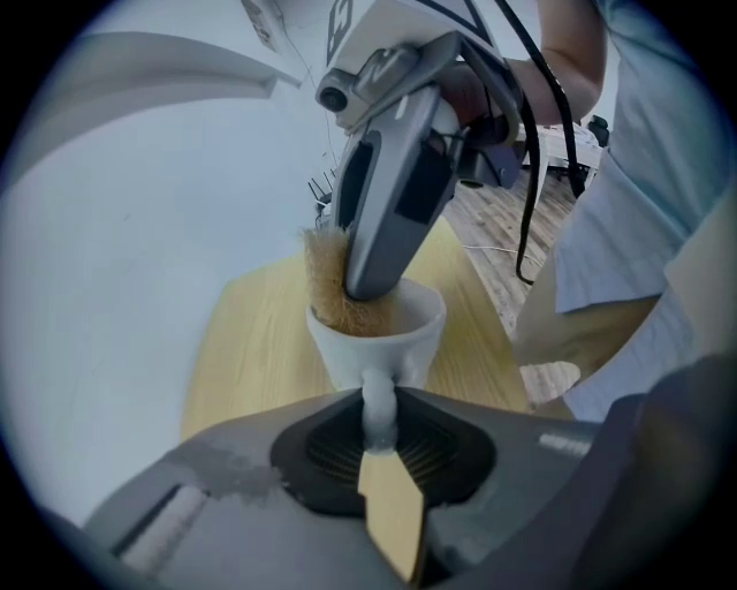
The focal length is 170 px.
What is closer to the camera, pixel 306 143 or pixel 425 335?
pixel 425 335

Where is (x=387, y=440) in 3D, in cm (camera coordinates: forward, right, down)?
(8.3, 0.9, 8.2)

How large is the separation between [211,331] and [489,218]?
167.8cm

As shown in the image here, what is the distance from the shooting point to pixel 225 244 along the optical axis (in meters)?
0.46

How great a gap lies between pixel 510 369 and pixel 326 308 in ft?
0.62

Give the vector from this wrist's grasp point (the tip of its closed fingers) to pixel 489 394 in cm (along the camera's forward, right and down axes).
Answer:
(2.9, 10.9, 4.3)

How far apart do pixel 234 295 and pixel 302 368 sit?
1.041 feet

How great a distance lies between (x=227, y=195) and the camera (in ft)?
1.54

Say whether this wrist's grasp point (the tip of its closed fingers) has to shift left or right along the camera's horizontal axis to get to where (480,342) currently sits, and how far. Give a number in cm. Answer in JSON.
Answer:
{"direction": "right", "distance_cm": 11.2}

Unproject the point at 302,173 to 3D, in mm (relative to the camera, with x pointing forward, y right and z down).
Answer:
(1131, -532, -963)

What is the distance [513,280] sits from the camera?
82.5cm

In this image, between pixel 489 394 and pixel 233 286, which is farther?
pixel 233 286

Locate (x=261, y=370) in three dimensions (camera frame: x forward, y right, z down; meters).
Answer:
(0.229, -0.166, 0.111)

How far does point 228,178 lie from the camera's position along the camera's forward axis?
47.1 centimetres

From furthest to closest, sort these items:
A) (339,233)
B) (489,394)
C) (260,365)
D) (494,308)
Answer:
(260,365) → (494,308) → (489,394) → (339,233)

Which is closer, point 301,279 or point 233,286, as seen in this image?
point 301,279

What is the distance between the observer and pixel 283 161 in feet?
2.88

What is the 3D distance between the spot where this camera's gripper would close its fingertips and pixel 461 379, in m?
0.10

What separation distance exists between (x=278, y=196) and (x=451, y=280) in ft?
3.25

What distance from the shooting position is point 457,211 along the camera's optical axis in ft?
4.18

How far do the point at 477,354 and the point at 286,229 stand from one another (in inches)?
38.59

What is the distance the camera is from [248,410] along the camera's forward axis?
0.20 m

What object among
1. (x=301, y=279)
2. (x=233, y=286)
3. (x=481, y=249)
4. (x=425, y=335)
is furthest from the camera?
(x=481, y=249)

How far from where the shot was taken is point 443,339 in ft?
0.61

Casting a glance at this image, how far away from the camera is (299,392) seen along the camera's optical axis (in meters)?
0.20

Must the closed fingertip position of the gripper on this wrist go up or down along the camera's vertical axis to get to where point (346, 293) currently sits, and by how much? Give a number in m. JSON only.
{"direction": "up", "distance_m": 0.056}

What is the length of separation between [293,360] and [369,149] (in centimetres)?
25.0
